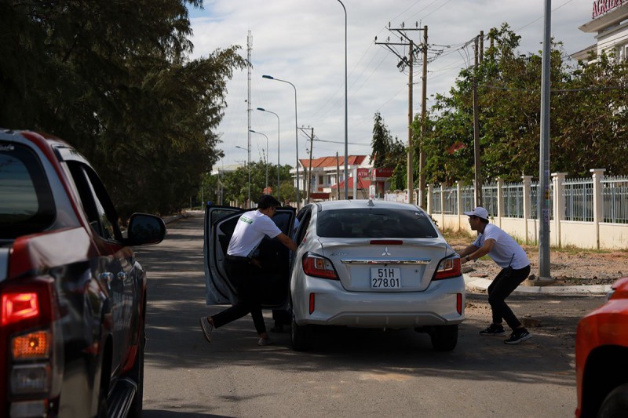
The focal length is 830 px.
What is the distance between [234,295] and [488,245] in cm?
303

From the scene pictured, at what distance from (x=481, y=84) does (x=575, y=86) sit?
17.5 feet

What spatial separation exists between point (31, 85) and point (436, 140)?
33.0 metres

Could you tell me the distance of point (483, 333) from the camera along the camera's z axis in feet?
33.0

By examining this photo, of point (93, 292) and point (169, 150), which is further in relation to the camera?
point (169, 150)

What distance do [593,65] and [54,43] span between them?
2644 cm

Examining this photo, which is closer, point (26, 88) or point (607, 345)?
point (607, 345)

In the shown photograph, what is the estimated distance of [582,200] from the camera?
26.1m

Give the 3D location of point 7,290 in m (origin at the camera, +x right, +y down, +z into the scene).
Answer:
(-0.94, 0.25, 2.53)

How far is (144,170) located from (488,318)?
33.6 meters

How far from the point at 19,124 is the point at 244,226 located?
18.8 ft

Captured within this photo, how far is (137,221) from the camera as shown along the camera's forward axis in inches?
205

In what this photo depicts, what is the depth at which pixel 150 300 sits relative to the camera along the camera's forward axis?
1355 cm

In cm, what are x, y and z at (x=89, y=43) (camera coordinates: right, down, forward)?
(-517, -382, 1909)

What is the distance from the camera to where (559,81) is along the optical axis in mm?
39312

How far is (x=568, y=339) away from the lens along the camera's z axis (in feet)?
31.9

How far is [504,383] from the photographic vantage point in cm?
723

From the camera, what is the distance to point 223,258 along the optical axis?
987 centimetres

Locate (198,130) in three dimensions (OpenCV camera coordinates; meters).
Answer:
(-5.53, -3.77, 39.75)

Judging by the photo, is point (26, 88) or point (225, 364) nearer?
point (225, 364)

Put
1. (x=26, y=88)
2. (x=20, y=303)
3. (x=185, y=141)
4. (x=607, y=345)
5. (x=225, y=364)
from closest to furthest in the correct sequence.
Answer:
(x=20, y=303)
(x=607, y=345)
(x=225, y=364)
(x=26, y=88)
(x=185, y=141)

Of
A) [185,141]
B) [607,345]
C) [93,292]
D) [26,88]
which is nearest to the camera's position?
[93,292]

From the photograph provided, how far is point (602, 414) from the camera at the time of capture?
3816 millimetres
